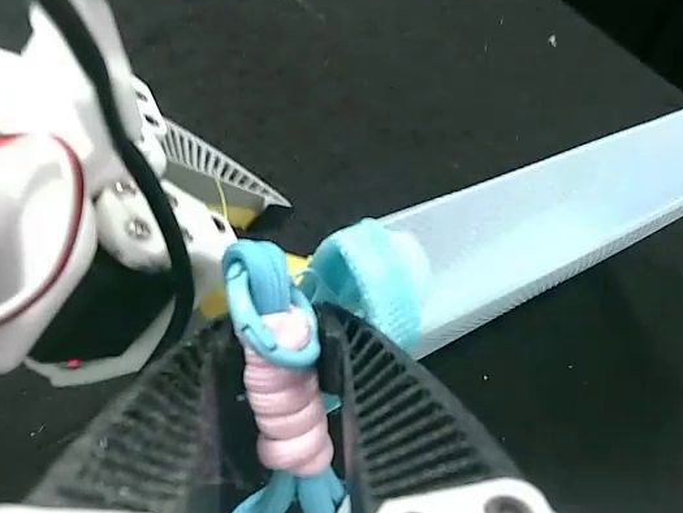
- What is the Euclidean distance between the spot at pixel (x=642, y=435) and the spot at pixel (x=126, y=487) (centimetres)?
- approx. 24.6 cm
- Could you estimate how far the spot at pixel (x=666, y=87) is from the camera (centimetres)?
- approx. 42.8 cm
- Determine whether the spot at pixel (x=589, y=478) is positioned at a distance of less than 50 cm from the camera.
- yes
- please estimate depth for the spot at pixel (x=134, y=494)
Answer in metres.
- approx. 0.079 m
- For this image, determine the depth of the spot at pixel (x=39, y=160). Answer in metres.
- approx. 0.109 m
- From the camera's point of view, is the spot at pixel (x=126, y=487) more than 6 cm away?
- yes
